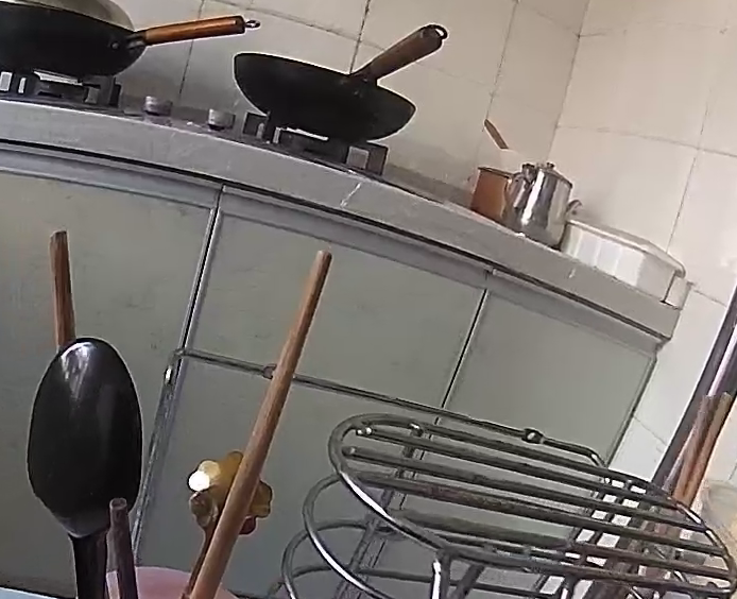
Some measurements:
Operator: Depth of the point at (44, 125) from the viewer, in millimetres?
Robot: 705 millimetres
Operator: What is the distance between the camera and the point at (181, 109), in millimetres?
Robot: 1284 millimetres
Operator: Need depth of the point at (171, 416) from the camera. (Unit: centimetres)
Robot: 85.9 centimetres
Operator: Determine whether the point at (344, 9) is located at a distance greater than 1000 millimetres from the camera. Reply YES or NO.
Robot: YES
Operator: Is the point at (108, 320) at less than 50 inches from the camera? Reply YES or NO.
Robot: YES
